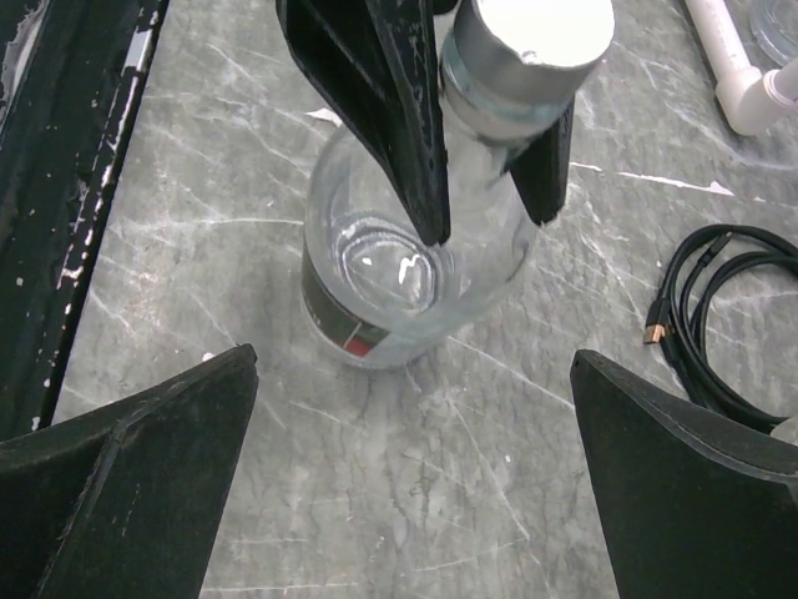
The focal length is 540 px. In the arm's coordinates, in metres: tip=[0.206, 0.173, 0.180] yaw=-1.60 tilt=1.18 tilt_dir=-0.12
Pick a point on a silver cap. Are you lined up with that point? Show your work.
Silver cap: pixel (533, 43)
Where the gripper would land, going straight down: (356, 417)
Error right in the image ≈ 0.012 m
Error up in the image ≈ 0.054 m
Image right, in the arm's axes = (cos(yaw), sin(yaw)) = (cos(-1.60), sin(-1.60)) = (-0.029, -1.000)
Image up, in the arm's axes = (-sin(yaw), cos(yaw)) = (1.000, -0.029)
Move = error right * image right + error up * image up = 0.012 * (-0.029, -1.000) + 0.054 * (1.000, -0.029) = (0.054, -0.014) m
Target = tip + move = (0.206, 0.173) + (0.054, -0.014) = (0.260, 0.159) m
Length of the move = sqrt(0.054^2 + (-0.014)^2) = 0.056 m
Lined up (within 0.02 m)? 0.056 >= 0.02, so no
